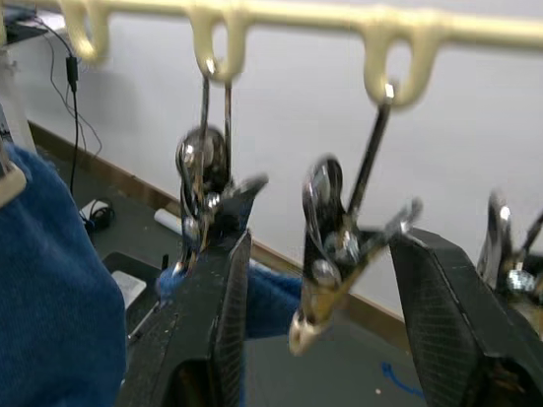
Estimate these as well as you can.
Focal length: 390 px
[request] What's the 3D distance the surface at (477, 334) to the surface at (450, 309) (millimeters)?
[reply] approx. 7 millimeters
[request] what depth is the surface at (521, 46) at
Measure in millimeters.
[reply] approx. 89 millimeters
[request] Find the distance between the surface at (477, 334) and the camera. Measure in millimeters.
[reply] approx. 61 millimeters
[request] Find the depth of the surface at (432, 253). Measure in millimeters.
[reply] approx. 78 millimeters
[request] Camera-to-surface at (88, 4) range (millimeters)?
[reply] approx. 106 millimeters
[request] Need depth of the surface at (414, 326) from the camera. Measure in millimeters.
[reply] approx. 85 millimeters
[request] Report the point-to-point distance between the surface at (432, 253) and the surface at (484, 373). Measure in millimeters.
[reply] approx. 24 millimeters
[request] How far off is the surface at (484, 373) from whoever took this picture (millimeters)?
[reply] approx. 61 millimeters
